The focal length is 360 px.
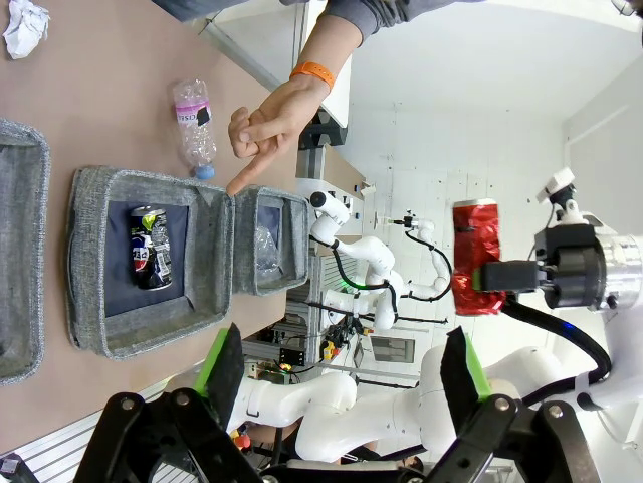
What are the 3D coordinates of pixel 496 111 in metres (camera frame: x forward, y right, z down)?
(3.212, 1.710, -1.352)

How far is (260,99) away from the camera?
798 mm

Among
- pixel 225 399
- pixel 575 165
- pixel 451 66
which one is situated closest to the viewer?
pixel 225 399

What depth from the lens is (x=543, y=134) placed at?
314.1cm

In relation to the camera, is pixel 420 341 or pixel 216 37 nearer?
pixel 216 37

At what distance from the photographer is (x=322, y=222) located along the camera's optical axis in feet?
4.900

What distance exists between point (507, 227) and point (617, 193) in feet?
4.152

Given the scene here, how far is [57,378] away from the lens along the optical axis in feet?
1.130

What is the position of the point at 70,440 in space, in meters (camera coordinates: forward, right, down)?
(0.474, -0.461, 0.350)

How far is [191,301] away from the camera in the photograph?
0.606 m

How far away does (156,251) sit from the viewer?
470 mm

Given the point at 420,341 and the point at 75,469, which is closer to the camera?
the point at 75,469

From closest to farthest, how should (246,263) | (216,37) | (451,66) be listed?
1. (246,263)
2. (216,37)
3. (451,66)

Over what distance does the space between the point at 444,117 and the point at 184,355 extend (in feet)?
11.505

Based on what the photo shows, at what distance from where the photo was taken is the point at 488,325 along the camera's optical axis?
3.388 metres

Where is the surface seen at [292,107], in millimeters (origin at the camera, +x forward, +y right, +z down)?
(425, -41, -171)

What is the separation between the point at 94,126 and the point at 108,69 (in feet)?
0.260

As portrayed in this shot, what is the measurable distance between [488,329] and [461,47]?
8.639 feet

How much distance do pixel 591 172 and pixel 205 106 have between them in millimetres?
3292

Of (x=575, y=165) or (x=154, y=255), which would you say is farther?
(x=575, y=165)

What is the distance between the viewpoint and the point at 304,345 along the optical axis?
201.9cm

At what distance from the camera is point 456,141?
340.8 cm

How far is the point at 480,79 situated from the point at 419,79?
0.540m
